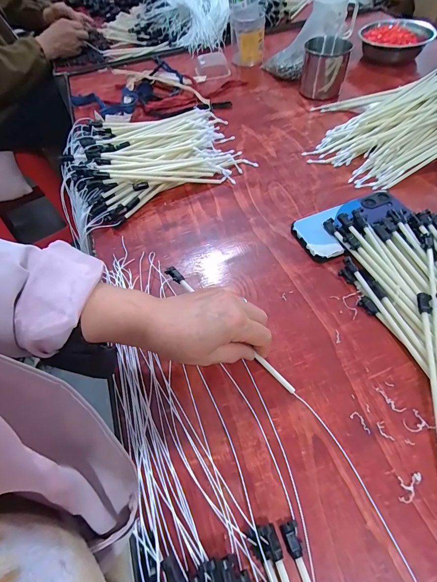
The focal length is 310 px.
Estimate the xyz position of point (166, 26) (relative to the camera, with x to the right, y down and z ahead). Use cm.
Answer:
(-15.1, -77.3, 91.4)

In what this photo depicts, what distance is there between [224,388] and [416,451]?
0.187 m

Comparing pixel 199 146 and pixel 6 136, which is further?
pixel 6 136

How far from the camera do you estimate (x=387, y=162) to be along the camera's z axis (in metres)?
0.513

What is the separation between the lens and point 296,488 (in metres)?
0.278

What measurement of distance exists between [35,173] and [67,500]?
3.618 ft

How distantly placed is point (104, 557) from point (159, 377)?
0.153 metres

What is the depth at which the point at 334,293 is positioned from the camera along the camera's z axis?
0.393 m

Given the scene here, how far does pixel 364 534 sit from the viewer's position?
10.19 inches

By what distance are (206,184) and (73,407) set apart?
0.429 m

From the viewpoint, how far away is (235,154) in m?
0.572

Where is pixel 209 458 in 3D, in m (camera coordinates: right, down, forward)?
(-0.009, 0.159, 0.297)

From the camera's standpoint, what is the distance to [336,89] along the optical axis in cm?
68.2

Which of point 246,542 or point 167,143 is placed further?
point 167,143

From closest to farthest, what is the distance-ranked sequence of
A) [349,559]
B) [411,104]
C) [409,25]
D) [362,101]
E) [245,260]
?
1. [349,559]
2. [245,260]
3. [411,104]
4. [362,101]
5. [409,25]

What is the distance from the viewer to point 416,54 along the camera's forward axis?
29.32 inches

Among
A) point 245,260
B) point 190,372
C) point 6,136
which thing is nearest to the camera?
point 190,372

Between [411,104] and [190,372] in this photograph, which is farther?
[411,104]

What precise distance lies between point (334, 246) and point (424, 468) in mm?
262

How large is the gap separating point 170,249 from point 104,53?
80.4 centimetres

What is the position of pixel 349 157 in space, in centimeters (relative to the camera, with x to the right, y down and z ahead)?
(22.6, -23.1, 54.2)

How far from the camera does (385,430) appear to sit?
0.989 ft

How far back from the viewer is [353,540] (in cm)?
25.7
